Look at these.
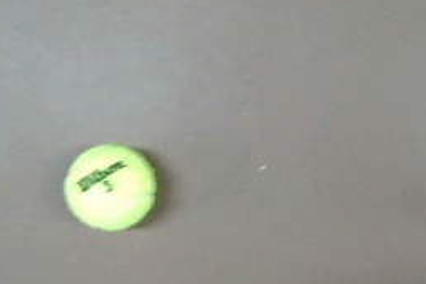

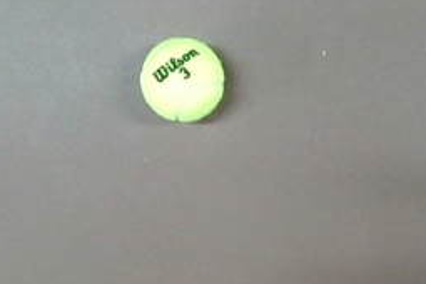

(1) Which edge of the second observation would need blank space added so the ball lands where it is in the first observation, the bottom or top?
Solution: Top
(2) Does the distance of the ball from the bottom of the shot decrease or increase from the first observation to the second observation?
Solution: Increase
